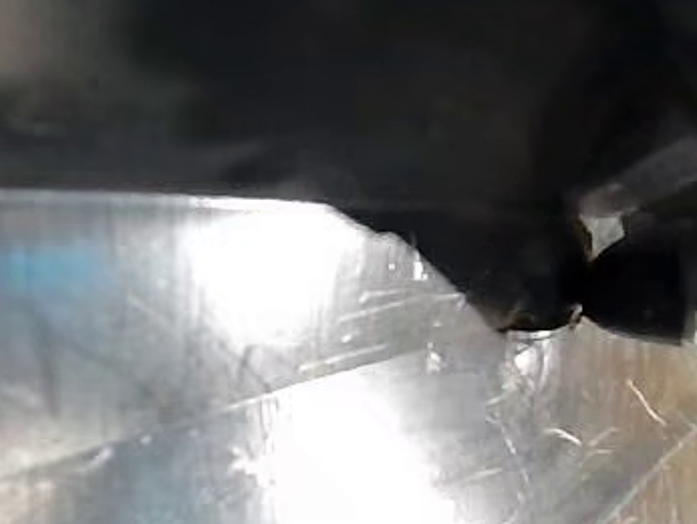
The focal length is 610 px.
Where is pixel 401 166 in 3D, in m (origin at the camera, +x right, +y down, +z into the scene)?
(0.008, -0.014, 0.093)

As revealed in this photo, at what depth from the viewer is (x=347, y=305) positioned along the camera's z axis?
96mm

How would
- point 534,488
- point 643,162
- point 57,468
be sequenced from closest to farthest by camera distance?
point 57,468 → point 643,162 → point 534,488

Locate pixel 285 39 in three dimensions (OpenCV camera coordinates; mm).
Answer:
(-6, -22, 66)

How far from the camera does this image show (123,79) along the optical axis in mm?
75

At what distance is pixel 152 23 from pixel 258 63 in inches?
0.52

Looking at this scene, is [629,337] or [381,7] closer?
[381,7]

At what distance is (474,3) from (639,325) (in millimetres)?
56

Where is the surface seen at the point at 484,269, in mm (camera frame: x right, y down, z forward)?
(22, 1, 99)

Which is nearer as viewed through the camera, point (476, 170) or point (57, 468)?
point (57, 468)

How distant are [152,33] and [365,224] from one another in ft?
0.13

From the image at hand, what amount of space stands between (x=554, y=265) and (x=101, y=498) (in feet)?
0.24

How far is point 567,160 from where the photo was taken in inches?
3.58

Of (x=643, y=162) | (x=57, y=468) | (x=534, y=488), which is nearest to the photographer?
(x=57, y=468)

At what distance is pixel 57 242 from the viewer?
0.227 feet

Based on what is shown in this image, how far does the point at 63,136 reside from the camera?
0.240 feet

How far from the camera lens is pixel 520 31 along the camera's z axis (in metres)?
0.07

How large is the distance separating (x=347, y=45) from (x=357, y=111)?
0.02 meters

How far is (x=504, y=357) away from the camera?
0.11 meters

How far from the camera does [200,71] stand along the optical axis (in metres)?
0.08

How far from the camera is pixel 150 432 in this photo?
6.9 centimetres

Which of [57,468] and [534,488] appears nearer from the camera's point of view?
[57,468]
